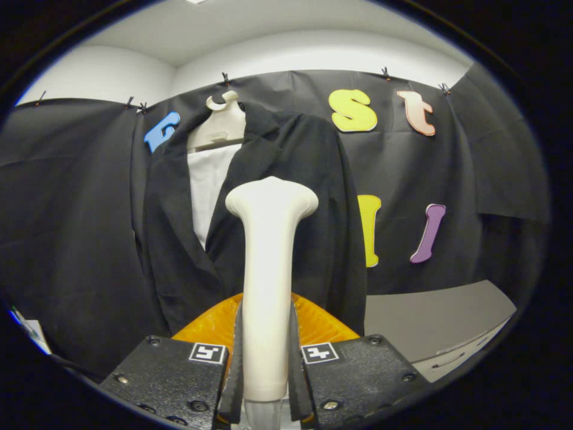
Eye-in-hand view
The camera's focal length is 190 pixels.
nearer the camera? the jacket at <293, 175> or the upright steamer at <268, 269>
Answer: upright steamer
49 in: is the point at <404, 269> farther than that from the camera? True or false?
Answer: False
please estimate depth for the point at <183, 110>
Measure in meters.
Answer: 0.761
